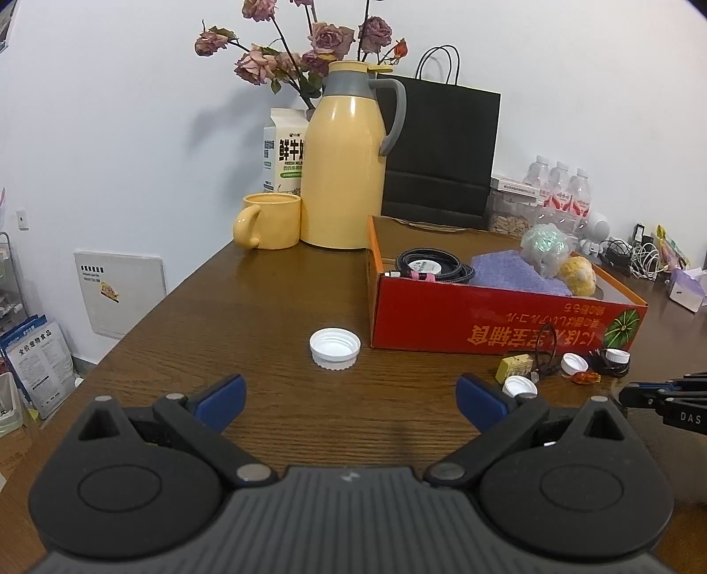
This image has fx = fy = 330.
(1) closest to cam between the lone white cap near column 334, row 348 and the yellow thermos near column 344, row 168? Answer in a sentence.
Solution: Comparing the lone white cap near column 334, row 348 and the yellow thermos near column 344, row 168, the smaller distance from the camera belongs to the lone white cap.
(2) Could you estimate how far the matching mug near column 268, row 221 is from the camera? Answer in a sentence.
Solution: The camera depth at the matching mug near column 268, row 221 is 48.8 cm.
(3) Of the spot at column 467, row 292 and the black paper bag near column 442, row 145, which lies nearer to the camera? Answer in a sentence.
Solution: Depth-wise, of the spot at column 467, row 292 and the black paper bag near column 442, row 145, the nearer is the spot at column 467, row 292.
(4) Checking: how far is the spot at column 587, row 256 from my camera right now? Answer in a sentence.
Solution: The z-distance from the camera to the spot at column 587, row 256 is 70.4 cm.
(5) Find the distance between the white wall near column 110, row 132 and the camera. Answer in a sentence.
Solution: The camera is separated from the white wall near column 110, row 132 by 68.4 cm.
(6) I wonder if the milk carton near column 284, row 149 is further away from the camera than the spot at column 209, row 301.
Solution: yes
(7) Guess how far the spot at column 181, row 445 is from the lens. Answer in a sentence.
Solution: As far as I can tell, the spot at column 181, row 445 is 7.2 cm from the camera.
